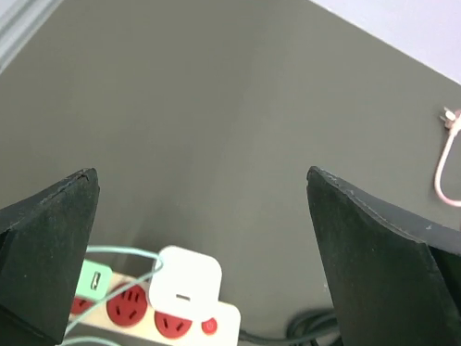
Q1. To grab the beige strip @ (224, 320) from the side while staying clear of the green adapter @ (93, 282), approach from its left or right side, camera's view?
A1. right

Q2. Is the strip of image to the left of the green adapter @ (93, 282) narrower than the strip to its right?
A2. yes

